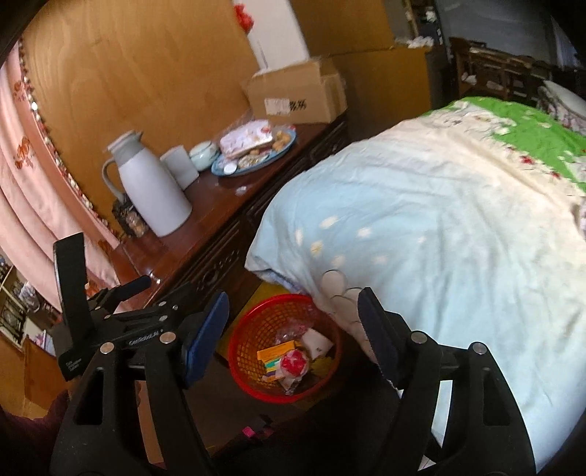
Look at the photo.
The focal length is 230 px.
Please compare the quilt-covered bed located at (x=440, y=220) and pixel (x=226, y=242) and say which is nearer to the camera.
the quilt-covered bed located at (x=440, y=220)

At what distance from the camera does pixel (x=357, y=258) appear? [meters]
0.218m

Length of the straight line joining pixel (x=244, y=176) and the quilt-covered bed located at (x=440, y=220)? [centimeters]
57.2cm

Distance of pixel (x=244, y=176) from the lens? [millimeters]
662mm

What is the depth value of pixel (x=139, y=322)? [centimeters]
13.9cm

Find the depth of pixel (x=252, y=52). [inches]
34.9in

